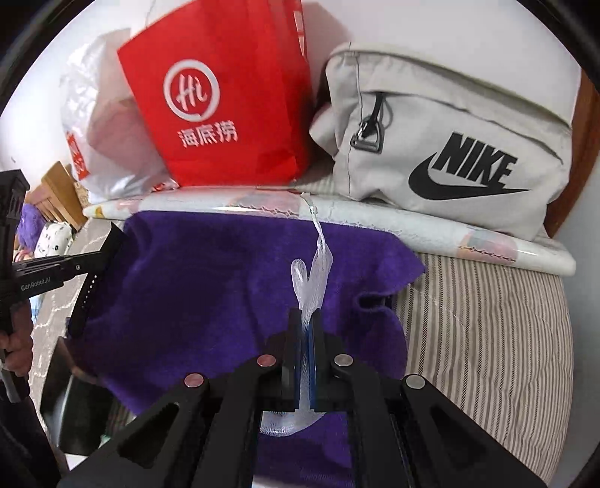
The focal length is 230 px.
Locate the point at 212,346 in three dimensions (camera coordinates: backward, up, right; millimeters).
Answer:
(-183, -81, -82)

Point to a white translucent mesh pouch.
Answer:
(313, 278)

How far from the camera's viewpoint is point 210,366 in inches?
6.75

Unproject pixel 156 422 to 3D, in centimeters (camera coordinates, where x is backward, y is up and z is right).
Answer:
(-4.5, -5.1, -4.5)

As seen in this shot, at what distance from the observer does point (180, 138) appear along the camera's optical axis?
25.7 centimetres

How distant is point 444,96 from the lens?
0.481 feet

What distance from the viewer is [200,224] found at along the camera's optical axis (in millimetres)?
240

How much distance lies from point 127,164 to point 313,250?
336 mm

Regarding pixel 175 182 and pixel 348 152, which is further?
pixel 175 182

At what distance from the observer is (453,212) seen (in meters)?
0.195

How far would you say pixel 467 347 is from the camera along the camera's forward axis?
0.528 ft

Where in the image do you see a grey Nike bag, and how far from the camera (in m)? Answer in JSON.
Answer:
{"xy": [449, 150], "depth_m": 0.166}

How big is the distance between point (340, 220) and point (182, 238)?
0.187 meters

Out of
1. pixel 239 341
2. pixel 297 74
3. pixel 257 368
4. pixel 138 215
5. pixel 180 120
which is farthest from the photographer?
pixel 138 215

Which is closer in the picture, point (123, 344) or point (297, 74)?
point (123, 344)

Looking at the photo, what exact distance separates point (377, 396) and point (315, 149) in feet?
1.036

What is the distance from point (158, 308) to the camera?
21.0cm

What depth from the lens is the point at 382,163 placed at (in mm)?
202

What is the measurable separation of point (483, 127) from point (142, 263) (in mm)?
417
